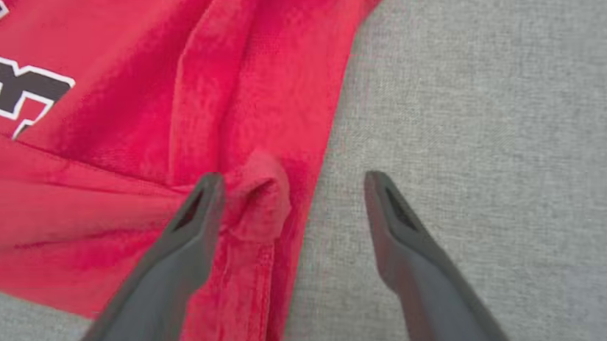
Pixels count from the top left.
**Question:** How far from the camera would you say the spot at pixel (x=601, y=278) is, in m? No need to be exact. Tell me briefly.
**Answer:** 0.14 m or so.

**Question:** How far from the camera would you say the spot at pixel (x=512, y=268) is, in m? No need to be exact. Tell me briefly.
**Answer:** 0.14 m or so.

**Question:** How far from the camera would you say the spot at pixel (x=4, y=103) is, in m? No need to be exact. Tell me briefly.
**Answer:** 0.17 m or so.

